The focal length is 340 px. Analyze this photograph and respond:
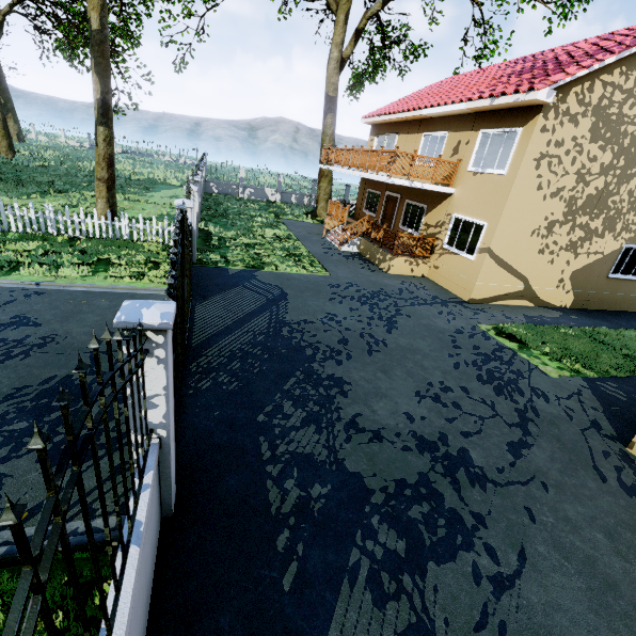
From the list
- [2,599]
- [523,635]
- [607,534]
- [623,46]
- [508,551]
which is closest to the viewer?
[2,599]

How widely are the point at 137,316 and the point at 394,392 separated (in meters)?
5.31

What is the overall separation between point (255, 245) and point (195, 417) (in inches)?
452

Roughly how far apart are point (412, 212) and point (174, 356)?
15.1 m

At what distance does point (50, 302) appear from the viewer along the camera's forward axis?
7814 mm

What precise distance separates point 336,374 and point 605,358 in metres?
8.94

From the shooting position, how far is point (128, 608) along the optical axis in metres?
2.08

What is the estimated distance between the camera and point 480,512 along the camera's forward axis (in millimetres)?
4596

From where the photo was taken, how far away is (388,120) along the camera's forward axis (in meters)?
18.8

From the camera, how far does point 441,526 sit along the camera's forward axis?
169 inches

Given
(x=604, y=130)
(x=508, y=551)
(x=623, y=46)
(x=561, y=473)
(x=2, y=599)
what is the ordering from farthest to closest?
(x=604, y=130)
(x=623, y=46)
(x=561, y=473)
(x=508, y=551)
(x=2, y=599)

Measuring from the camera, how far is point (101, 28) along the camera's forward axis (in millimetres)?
11660

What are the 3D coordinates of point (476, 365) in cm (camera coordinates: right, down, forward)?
(393, 119, 853)

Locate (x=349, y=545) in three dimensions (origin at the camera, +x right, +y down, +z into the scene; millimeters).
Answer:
(359, 2636, 3883)

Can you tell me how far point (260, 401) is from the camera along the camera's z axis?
5.93 meters

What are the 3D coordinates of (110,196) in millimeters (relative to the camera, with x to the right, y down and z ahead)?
(-8270, -4800, 13596)

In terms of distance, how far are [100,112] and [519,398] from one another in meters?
16.1

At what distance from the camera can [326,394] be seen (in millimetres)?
6432

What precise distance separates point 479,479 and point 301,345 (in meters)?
4.42

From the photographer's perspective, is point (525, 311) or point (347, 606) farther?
point (525, 311)

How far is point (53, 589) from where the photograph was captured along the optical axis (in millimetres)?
2958

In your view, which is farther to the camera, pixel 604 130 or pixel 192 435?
pixel 604 130
